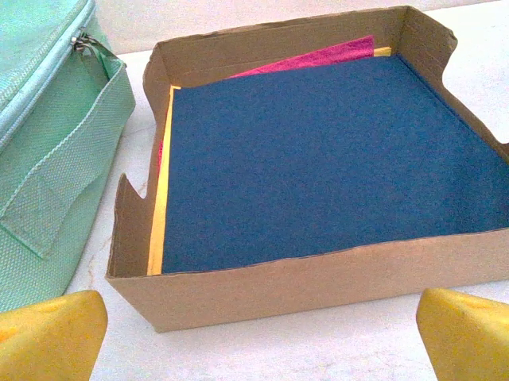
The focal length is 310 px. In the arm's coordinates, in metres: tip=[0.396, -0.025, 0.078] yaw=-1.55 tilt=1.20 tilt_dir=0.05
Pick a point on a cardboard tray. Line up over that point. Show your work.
Cardboard tray: pixel (390, 269)
Where the gripper would land: (270, 365)
Error right in the image ≈ 0.051 m
Error up in the image ≈ 0.024 m
Image right, in the arm's axes = (cos(yaw), sin(yaw)) = (cos(-1.55), sin(-1.55)) = (0.021, -1.000)
Image up, in the arm's axes = (-sin(yaw), cos(yaw)) = (1.000, 0.021)
Move = error right * image right + error up * image up = 0.051 * (0.021, -1.000) + 0.024 * (1.000, 0.021) = (0.025, -0.050) m
New position = tip + move = (0.396, -0.025) + (0.025, -0.050) = (0.421, -0.075) m
Length of the move = sqrt(0.025^2 + (-0.050)^2) = 0.056 m
Lined up already (within 0.02 m)? 0.056 >= 0.02, so no
